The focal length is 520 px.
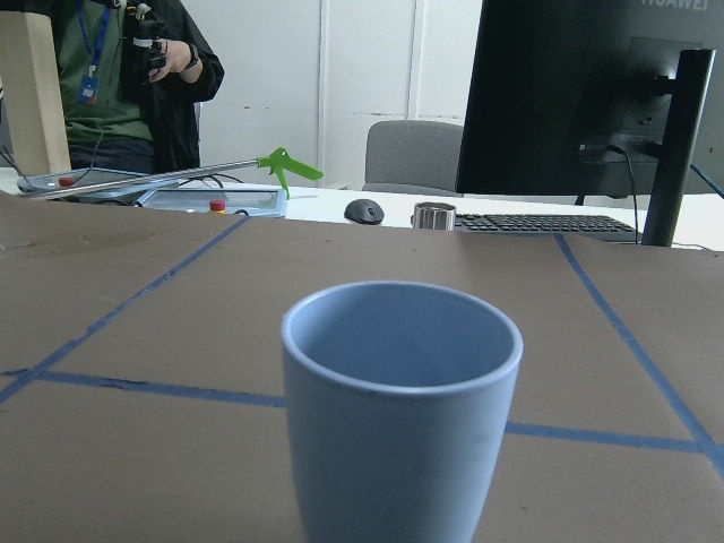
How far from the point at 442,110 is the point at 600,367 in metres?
2.250

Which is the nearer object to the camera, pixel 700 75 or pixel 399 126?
pixel 700 75

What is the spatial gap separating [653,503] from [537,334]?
17.5cm

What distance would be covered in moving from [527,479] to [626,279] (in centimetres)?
34.9

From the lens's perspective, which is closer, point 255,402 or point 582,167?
point 255,402

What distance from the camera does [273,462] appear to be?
26.0 cm

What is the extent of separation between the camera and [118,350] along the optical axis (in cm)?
35.8

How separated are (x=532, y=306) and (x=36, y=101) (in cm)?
136.1

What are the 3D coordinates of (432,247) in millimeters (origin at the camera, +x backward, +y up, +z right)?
(-612, 26, 81)

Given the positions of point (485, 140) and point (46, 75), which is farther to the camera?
point (46, 75)

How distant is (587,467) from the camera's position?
0.267 m

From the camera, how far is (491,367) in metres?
0.186

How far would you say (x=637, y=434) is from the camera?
295 millimetres

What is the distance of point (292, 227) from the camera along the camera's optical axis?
0.662 m

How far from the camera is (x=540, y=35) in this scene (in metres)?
0.670

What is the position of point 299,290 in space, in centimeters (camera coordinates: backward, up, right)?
(-47.3, -1.9, -5.8)

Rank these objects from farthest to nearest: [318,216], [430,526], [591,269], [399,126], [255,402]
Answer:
[399,126]
[318,216]
[591,269]
[255,402]
[430,526]

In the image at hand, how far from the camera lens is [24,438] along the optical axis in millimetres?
267

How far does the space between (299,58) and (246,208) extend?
165.2cm

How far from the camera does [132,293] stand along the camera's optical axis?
44.8cm

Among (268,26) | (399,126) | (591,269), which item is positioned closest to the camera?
(591,269)

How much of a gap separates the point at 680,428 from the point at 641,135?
58.1 centimetres

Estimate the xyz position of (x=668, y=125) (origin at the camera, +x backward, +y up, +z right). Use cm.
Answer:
(-69.3, 19.2, 40.5)
